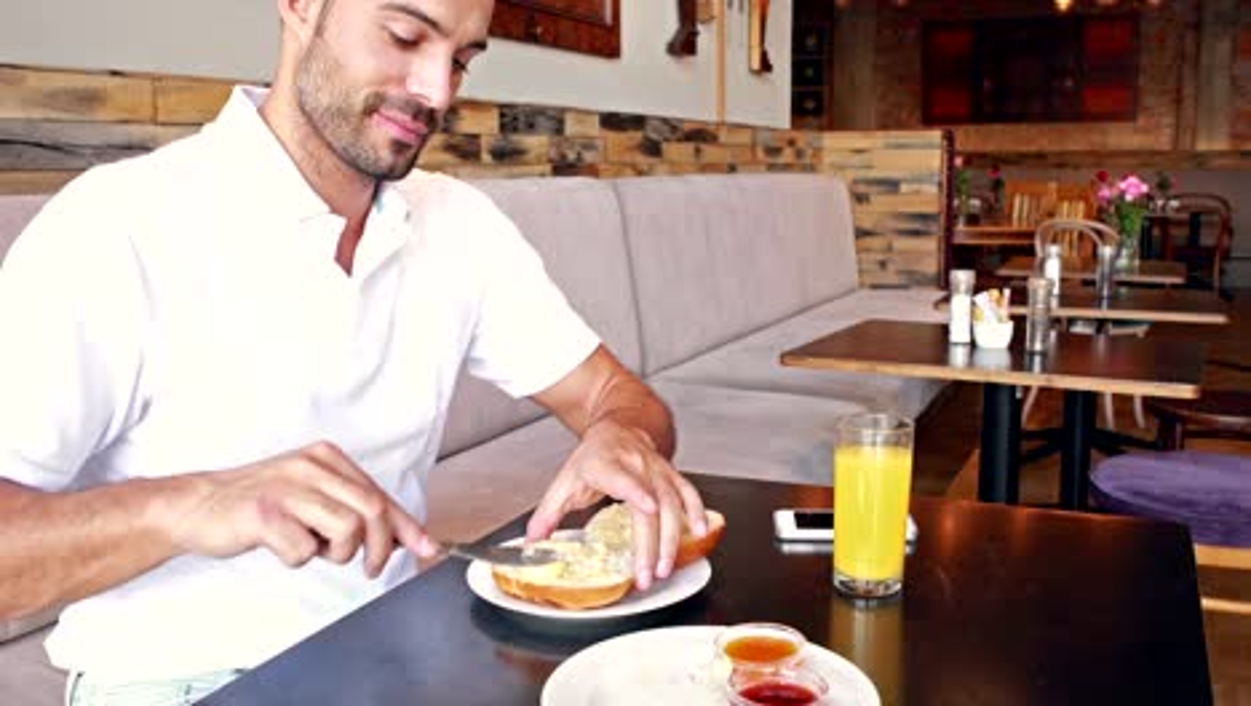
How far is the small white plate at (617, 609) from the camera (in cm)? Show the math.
Edges: (464, 580), (710, 576)
Actual span: about 21.3 cm
Span in the image = sqrt((710 - 464)^2 + (580 - 576)^2) = 246 px
Focal length: about 1190 px
Distance = focal length * actual span / span in the image = 1190 * 21.3 / 246 = 103.0 cm
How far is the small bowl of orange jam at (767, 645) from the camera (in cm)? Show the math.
Edges: (717, 643), (805, 643)
Actual span: about 6.4 cm
Span in the image = 805 - 717 = 88 px
Distance = focal length * actual span / span in the image = 1190 * 6.4 / 88 = 86.5 cm
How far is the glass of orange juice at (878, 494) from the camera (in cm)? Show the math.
Edges: (875, 412), (867, 598)
Actual span: about 17.1 cm
Span in the image = sqrt((875 - 867)^2 + (598 - 412)^2) = 186 px
Distance = focal length * actual span / span in the image = 1190 * 17.1 / 186 = 109.4 cm
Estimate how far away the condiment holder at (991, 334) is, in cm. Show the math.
Edges: (973, 334), (1013, 334)
Actual span: about 9.8 cm
Span in the image = 1013 - 973 = 40 px
Distance = focal length * actual span / span in the image = 1190 * 9.8 / 40 = 291.6 cm
